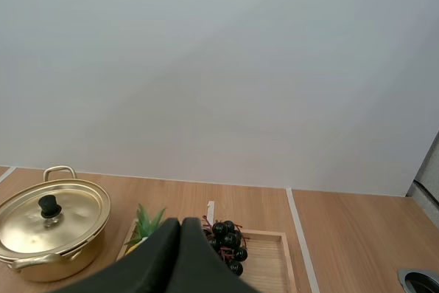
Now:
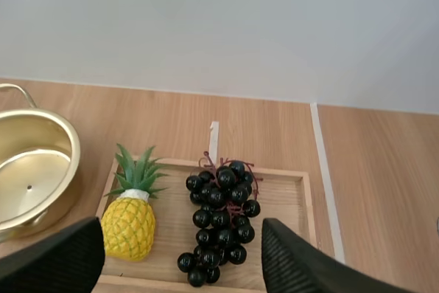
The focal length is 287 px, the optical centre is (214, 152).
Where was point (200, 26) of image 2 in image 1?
[201, 130]
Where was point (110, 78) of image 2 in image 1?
[131, 170]
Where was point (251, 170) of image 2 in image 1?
[240, 230]
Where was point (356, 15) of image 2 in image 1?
[304, 122]
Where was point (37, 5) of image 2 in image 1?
[92, 118]
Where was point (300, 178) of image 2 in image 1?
[280, 237]
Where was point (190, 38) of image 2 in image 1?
[194, 139]
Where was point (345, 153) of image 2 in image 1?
[316, 223]
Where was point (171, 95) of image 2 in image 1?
[177, 183]
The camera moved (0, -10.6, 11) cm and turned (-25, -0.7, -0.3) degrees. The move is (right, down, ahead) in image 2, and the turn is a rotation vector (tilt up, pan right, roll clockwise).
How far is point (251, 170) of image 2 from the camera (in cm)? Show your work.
Same point in image 1: (240, 230)
Lens distortion: small
Without the rotation = (240, 230) rotated by (25, 0.7, 0.3) degrees = (243, 103)
Parallax in y = 103 - 170 = -67 px
Pixels from centre = 103 - 152 = -49 px
Depth = (focal length * move down - pixels from centre * move ahead) / parallax = (287 * (-10.6) - (-49) * 11) / (-67) = (-3042.2 - (-539)) / (-67) = -2503.2 / (-67) = 37.4 cm
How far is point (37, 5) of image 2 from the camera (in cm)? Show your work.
Same point in image 1: (92, 118)
Lens distortion: small
Without the rotation = (92, 118) rotated by (25, 0.7, 0.3) degrees = (77, -26)
Parallax in x = 77 - 37 = 40 px
Pixels from centre = 77 - 214 = -137 px
Depth = (focal length * move right - pixels from centre * move ahead) / parallax = (287 * 0 - (-137) * 11) / 40 = (0 - (-1507)) / 40 = 1507 / 40 = 37.7 cm
